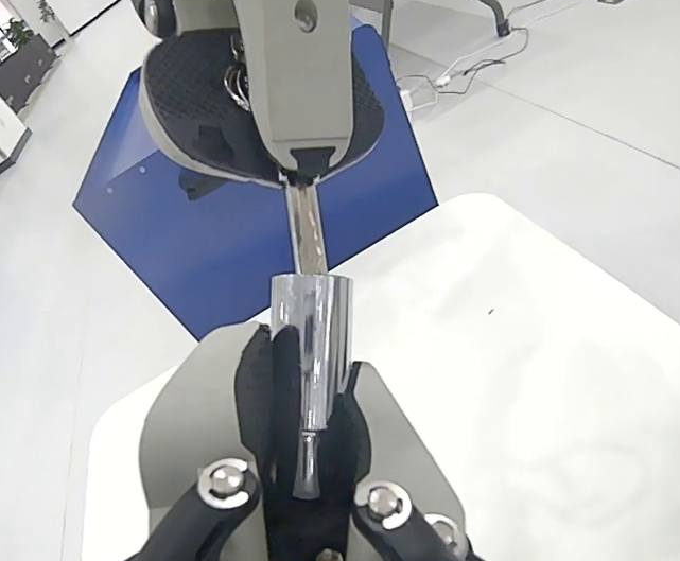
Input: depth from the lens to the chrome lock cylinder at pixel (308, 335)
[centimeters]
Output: about 10.9cm
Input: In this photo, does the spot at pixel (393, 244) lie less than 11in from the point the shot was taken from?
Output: no
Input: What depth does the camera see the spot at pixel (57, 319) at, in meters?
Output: about 2.393m
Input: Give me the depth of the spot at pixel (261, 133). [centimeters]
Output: about 12.0cm
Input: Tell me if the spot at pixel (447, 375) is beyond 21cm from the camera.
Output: yes
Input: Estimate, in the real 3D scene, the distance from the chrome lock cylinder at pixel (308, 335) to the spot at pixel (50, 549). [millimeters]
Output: about 1656mm
